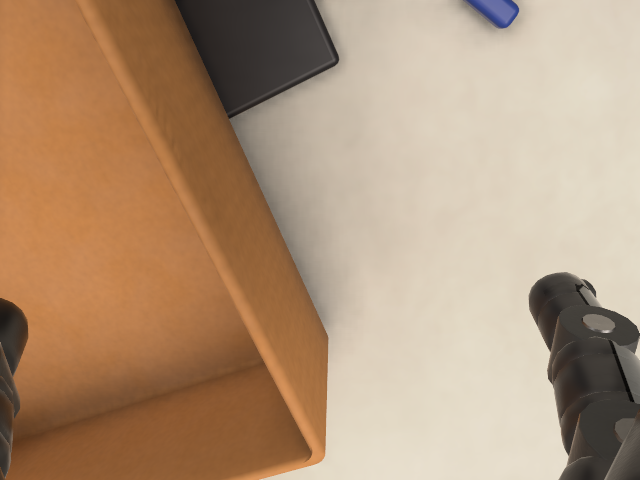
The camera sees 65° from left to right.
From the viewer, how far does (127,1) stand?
22.9 centimetres

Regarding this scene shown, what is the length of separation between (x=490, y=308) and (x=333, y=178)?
0.164 meters

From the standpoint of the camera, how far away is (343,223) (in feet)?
1.217

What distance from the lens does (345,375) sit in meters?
0.422

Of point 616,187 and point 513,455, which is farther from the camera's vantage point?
point 513,455

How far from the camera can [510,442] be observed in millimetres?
449

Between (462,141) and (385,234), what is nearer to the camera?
(462,141)

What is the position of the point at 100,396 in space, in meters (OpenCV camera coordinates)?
(-0.181, 0.129, 0.415)

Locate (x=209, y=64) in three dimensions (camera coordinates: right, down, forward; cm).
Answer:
(-7.0, -11.2, 32.0)

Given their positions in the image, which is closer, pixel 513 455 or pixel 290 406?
pixel 290 406

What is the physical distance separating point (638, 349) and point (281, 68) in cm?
35.9

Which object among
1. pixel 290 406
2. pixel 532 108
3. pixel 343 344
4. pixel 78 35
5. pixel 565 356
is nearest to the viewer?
pixel 565 356

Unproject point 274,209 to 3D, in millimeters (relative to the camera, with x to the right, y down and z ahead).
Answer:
(-33, -22, 367)

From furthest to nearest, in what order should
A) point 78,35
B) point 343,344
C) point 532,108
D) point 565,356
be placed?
point 343,344 > point 532,108 > point 78,35 > point 565,356

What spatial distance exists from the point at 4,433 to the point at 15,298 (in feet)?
1.092

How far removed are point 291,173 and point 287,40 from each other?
0.290 feet

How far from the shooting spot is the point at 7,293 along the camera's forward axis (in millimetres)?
379

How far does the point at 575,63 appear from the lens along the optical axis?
12.94 inches

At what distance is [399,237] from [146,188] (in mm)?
183

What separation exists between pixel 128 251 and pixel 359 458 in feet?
0.899

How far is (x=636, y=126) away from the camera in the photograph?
1.128ft

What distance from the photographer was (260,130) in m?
0.345

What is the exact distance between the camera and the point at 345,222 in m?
0.371
